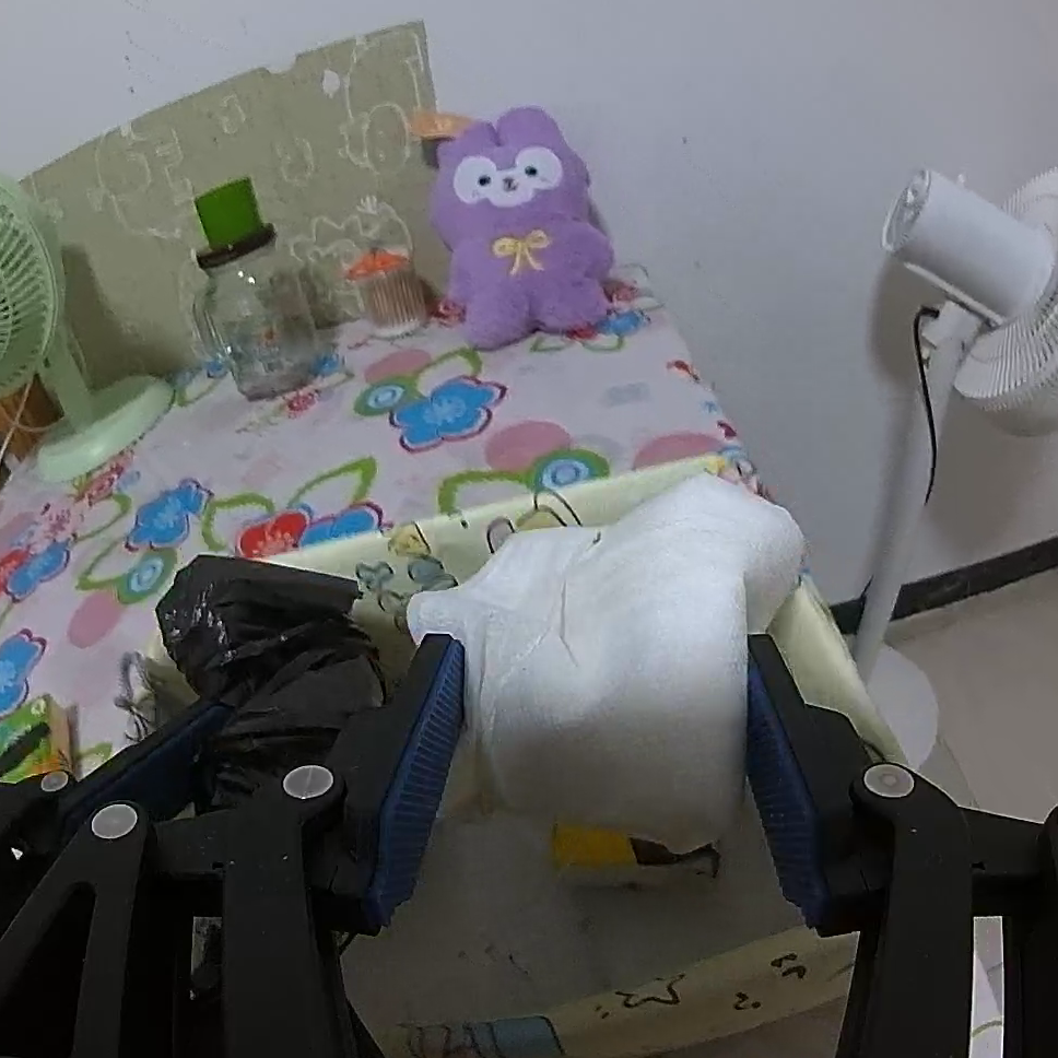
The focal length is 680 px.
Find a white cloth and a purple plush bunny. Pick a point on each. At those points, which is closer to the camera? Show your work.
White cloth: at (604, 643), depth ~ 11.0 cm
Purple plush bunny: at (532, 258), depth ~ 50.4 cm
Comparison: 11.0 < 50.4
Closer: white cloth
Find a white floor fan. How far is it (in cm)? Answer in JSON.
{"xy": [1048, 283], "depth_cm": 49.3}
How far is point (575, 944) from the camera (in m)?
0.174
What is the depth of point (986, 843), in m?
0.066
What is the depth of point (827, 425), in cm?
81.5
